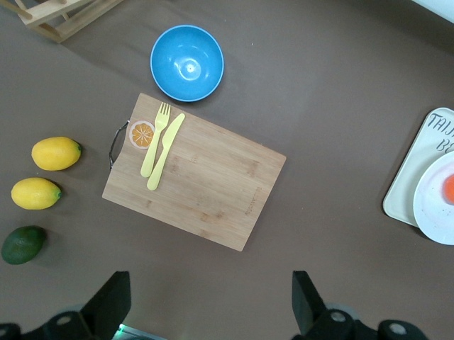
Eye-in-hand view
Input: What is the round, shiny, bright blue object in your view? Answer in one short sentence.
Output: It is a blue bowl.
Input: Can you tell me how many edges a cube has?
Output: 12 edges
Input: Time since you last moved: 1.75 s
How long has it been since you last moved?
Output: 1.75 s
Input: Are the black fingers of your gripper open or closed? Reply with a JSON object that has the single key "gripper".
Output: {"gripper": "open"}
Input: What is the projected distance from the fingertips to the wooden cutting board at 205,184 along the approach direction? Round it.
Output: Close to 42 cm.
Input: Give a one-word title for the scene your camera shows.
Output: Kitchenware
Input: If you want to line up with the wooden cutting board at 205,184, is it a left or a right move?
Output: From what I can see, left.
